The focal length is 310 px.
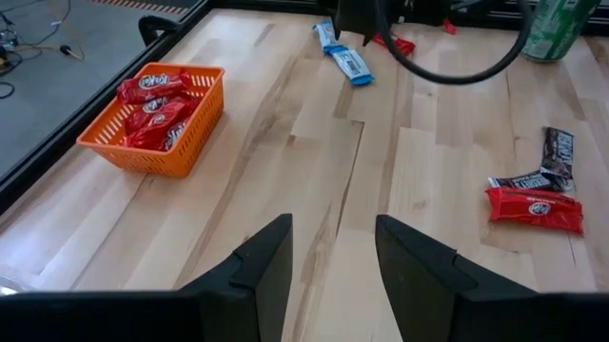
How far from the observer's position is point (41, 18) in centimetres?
285.3

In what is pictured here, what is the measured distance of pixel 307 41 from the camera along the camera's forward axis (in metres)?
0.53

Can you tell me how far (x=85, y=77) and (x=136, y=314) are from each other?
2796 millimetres

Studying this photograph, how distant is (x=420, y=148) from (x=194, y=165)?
269mm

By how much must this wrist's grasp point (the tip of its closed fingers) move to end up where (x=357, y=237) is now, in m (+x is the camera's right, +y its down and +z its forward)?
(0.038, 0.042, 0.189)

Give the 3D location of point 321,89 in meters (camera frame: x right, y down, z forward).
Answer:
(0.020, -0.122, 0.447)

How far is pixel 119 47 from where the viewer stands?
2.47 metres

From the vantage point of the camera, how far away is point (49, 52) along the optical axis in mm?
2474

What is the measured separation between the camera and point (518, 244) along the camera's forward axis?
11.19 inches

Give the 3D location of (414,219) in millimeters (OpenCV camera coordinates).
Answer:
(107, 46, 307)

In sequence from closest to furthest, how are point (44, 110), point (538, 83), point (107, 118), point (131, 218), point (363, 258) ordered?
point (363, 258) → point (131, 218) → point (107, 118) → point (538, 83) → point (44, 110)

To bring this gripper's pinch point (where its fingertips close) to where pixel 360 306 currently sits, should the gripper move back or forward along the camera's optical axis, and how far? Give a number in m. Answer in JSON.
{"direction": "forward", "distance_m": 0.149}

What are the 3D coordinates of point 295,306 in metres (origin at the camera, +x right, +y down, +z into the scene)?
(-0.010, 0.113, 0.261)

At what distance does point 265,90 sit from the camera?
1.484ft

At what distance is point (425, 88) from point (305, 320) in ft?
1.14

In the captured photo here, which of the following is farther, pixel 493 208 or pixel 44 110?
pixel 44 110

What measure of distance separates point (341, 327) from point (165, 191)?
236mm

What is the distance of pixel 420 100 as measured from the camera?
42.1 cm

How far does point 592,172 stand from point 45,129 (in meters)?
2.48

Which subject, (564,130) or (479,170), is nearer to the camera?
(479,170)

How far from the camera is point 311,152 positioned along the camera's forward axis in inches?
14.59

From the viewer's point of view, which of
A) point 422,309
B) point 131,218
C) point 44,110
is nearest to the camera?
point 422,309

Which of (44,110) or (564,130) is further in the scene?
(44,110)

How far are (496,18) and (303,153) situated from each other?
0.43 meters

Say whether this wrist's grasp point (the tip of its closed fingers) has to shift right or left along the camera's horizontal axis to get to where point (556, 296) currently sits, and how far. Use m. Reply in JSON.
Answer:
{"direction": "right", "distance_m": 0.022}

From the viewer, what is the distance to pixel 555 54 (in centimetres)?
44.1

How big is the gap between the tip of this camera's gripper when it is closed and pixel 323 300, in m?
0.18
